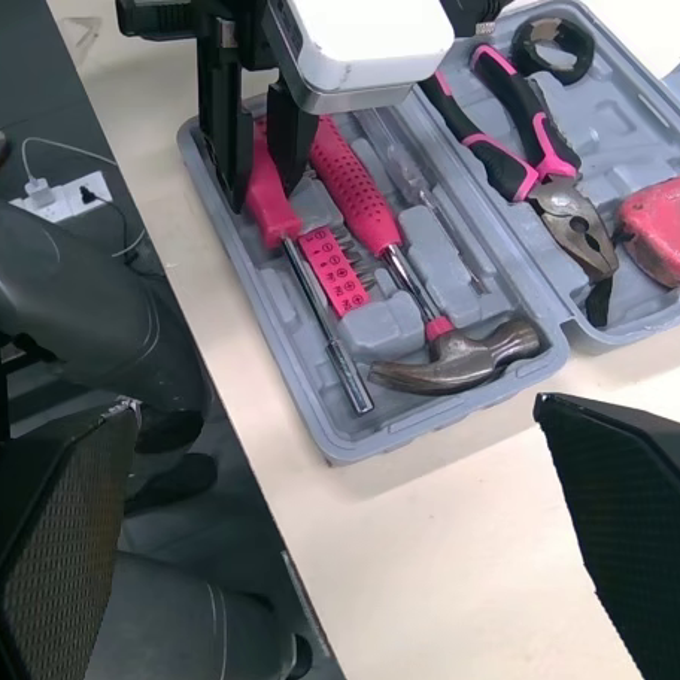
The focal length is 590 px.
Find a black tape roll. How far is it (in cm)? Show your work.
Pixel: (558, 30)
Edge pixels: (513, 38), (592, 59)
Apparent size = sqrt((592 - 513)^2 + (59 - 38)^2) = 82 px
Physical size: about 4.6 cm
Distance from the camera = focal length * physical size / apparent size = 590 * 4.6 / 82 = 33.1 cm
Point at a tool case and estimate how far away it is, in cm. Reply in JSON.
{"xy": [638, 130], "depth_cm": 31.8}
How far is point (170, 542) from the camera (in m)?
0.928
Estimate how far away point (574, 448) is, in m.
0.091
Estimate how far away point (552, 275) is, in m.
0.278
